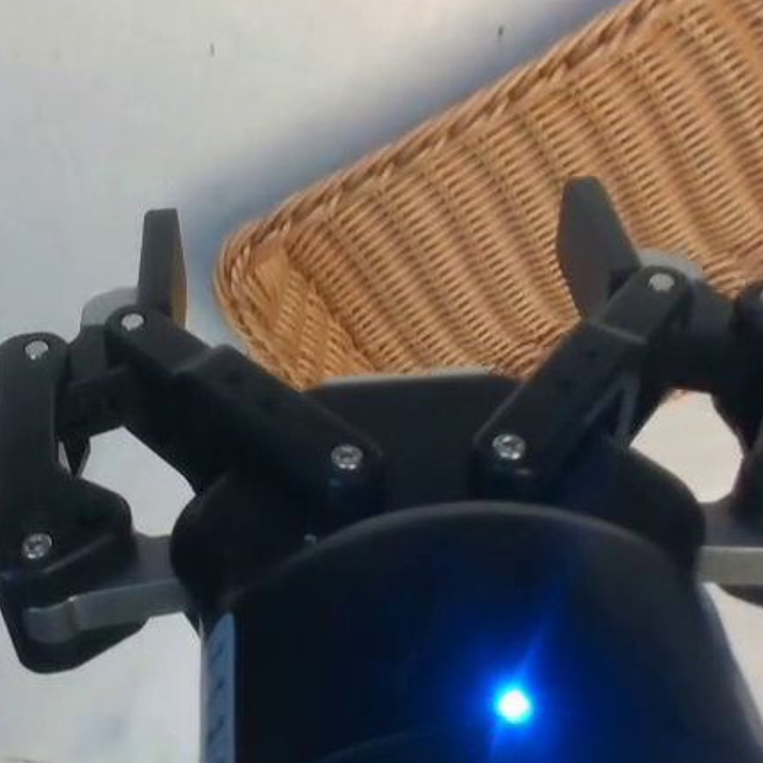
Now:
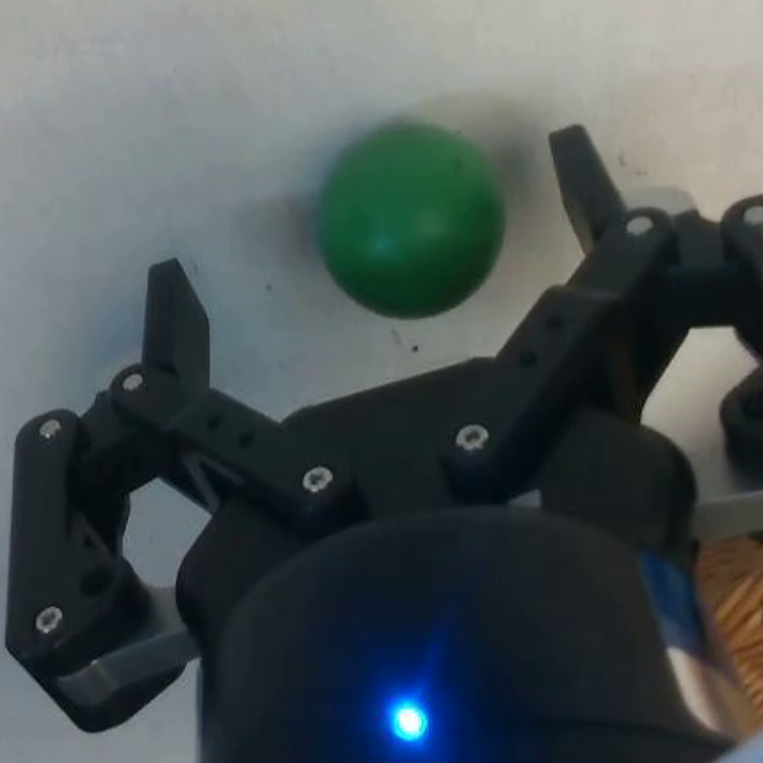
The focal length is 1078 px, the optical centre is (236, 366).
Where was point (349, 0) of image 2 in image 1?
out of view
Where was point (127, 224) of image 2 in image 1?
out of view
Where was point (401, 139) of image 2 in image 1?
out of view
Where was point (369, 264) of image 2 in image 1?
out of view
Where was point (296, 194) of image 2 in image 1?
out of view
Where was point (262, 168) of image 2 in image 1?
out of view
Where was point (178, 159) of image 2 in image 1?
out of view
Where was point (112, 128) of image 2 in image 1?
out of view
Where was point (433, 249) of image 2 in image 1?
out of view
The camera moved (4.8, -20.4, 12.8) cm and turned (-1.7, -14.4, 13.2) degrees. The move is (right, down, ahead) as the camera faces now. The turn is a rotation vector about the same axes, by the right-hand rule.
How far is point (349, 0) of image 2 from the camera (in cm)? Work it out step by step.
In image 1: out of view, so can't triangulate
Estimated depth: about 23.8 cm
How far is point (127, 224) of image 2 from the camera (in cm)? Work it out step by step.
In image 1: out of view, so can't triangulate
Estimated depth: about 27.8 cm
